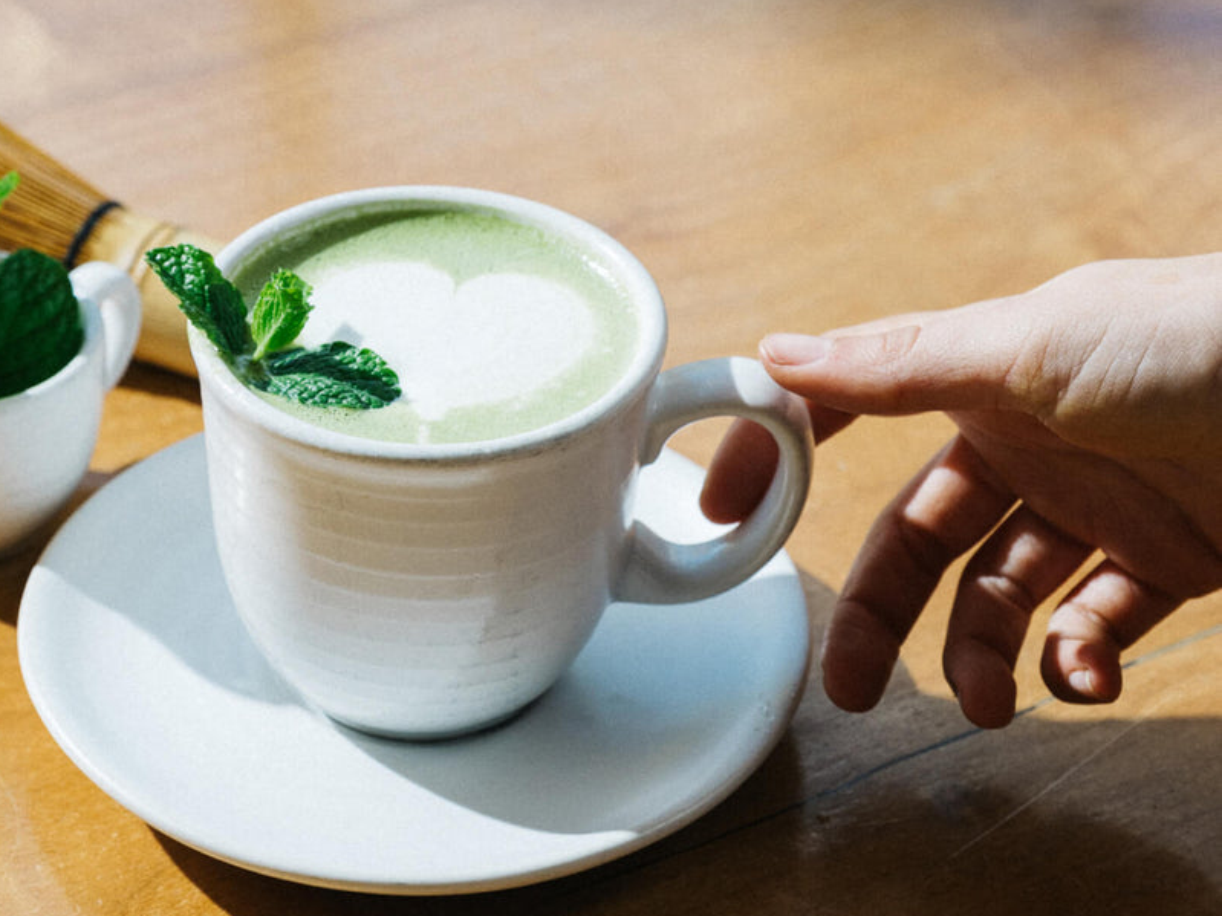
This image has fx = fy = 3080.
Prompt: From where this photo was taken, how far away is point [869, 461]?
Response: 69.1 cm

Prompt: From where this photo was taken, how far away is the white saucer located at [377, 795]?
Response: 57.1 cm

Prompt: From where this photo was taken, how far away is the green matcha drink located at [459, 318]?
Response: 58.6 cm

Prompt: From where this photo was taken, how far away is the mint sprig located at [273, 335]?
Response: 56.3 cm

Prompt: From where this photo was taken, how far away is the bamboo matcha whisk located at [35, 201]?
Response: 70.5 cm

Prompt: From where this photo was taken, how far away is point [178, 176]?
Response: 77.8 cm

